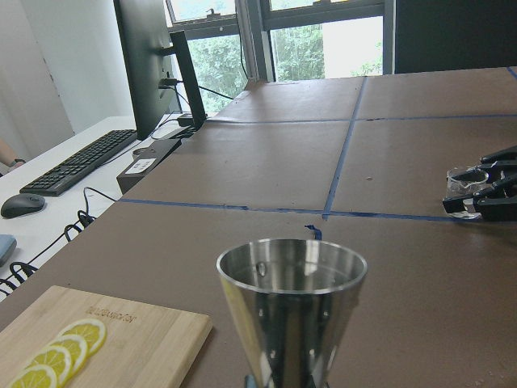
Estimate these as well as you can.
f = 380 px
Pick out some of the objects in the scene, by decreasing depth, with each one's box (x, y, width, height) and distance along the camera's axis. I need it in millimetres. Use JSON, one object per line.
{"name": "black keyboard", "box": [19, 129, 118, 67], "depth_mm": 1084}
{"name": "black computer mouse", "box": [0, 193, 45, 25], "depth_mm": 948}
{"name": "black computer monitor", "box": [114, 0, 92, 140], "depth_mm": 909}
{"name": "yellow lemon slice", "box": [58, 318, 48, 38], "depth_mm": 414}
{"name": "wooden cutting board", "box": [0, 286, 212, 102], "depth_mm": 390}
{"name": "yellow lemon slice", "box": [49, 334, 39, 43], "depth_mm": 390}
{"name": "yellow lemon slice", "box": [27, 345, 45, 42], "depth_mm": 377}

